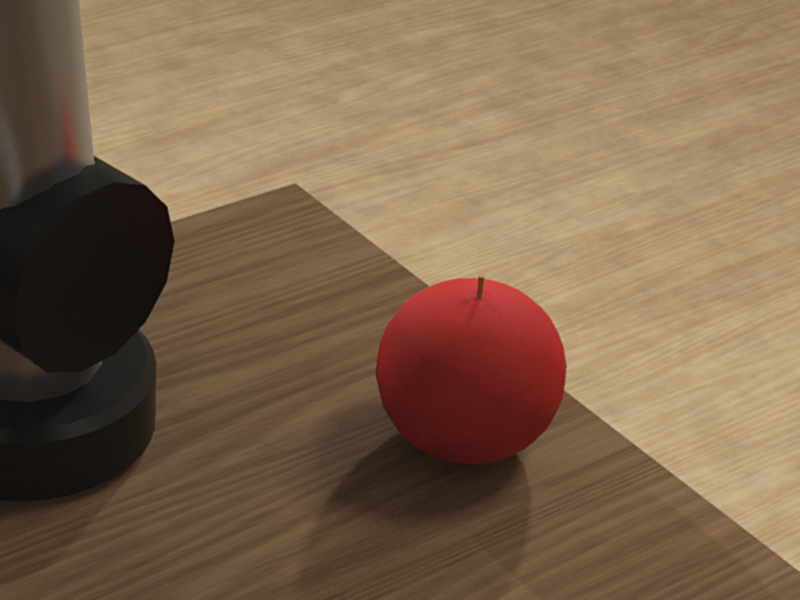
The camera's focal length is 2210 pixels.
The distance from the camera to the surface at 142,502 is 86.4 cm.
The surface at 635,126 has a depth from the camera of 288.1 cm.
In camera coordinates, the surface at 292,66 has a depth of 295.2 cm.
